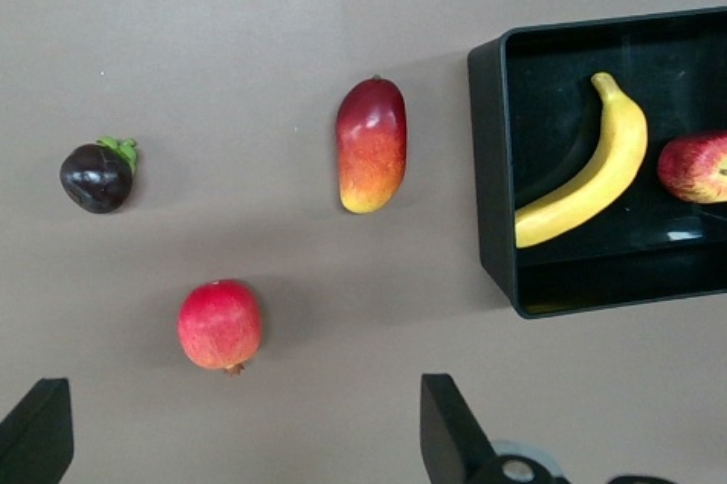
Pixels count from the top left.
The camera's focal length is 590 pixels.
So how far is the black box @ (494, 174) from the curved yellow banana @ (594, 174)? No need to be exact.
Roughly 114 millimetres.
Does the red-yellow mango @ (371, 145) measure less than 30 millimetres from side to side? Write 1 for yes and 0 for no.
0
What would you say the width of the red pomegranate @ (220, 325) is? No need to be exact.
Roughly 76 millimetres.
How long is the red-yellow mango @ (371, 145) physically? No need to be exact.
Roughly 118 millimetres.
